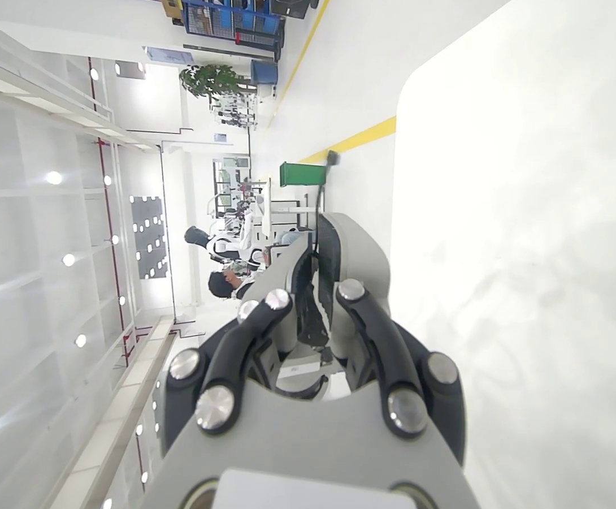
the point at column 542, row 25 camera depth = 20.5 cm
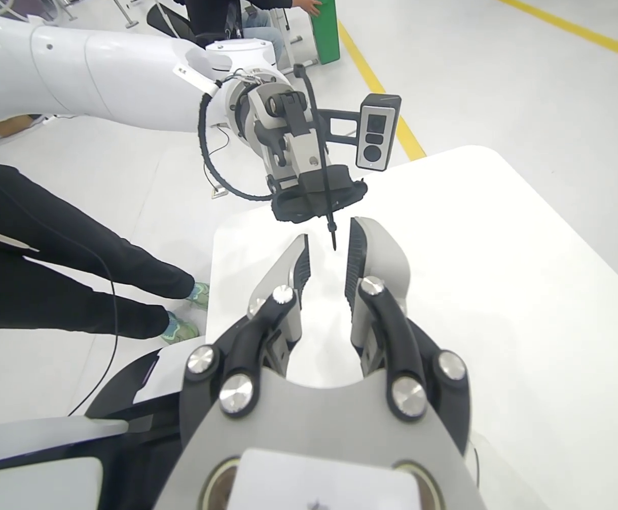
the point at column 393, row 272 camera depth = 9.3 cm
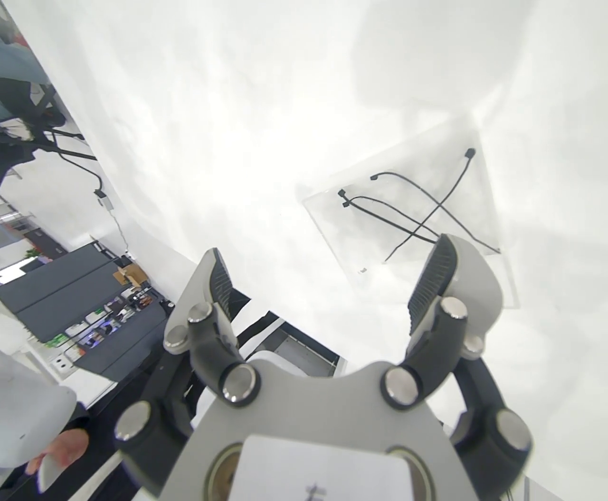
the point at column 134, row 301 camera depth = 369.4 cm
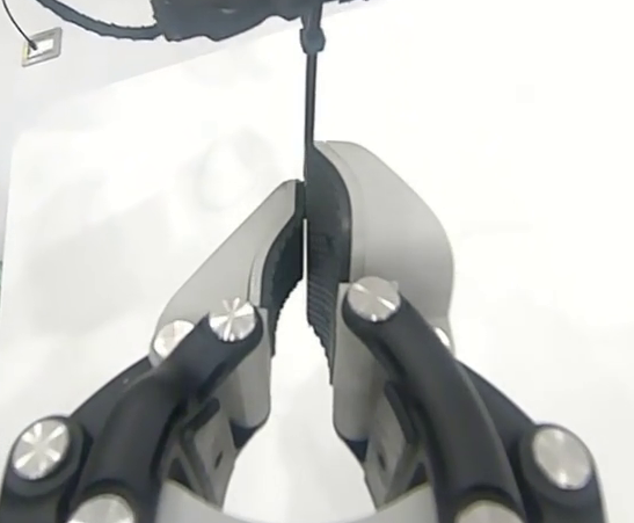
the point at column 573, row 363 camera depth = 32.3 cm
